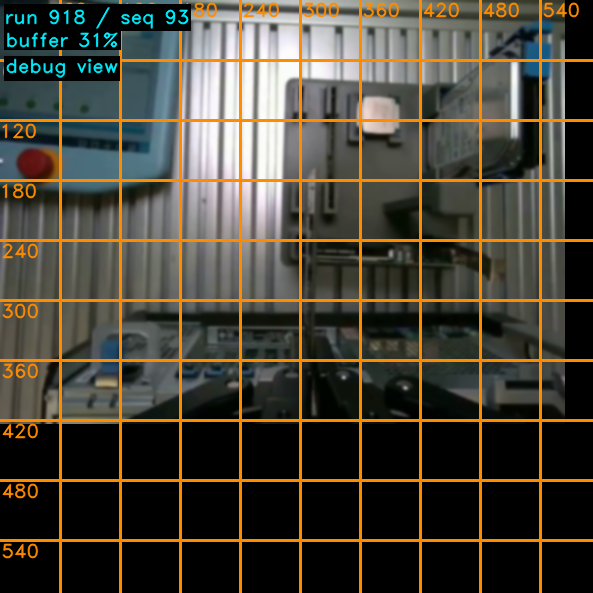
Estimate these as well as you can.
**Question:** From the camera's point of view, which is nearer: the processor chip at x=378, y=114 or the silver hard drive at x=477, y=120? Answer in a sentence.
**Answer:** Comparing the processor chip at x=378, y=114 with the silver hard drive at x=477, y=120, the nearer to the camera is the silver hard drive.

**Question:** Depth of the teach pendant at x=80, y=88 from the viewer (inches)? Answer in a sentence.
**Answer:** In this image, the depth of the teach pendant at x=80, y=88 is roughly 14.7 inches.

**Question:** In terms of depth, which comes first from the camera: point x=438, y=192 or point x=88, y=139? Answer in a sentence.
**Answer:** Comparing point x=438, y=192 with point x=88, y=139, the nearer to the camera is point x=438, y=192.

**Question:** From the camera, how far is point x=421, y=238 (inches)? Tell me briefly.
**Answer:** Point x=421, y=238 sits 15.8 inches from the camera.

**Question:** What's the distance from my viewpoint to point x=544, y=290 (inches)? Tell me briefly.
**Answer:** In camera coordinates, point x=544, y=290 has a depth of 16.3 inches.

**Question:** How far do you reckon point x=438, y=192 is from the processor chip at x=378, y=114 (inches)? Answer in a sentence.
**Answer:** Between point x=438, y=192 and the processor chip at x=378, y=114, the distance is 6.2 inches.

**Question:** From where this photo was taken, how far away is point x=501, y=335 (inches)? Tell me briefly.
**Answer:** Measured from the camera, point x=501, y=335 is 13.9 inches away.

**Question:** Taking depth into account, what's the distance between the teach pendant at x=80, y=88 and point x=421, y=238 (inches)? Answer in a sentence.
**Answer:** The actual distance between the teach pendant at x=80, y=88 and point x=421, y=238 is close to 16.3 inches.

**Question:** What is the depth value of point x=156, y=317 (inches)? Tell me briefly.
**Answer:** The picture puts point x=156, y=317 at a depth of 15.3 inches.

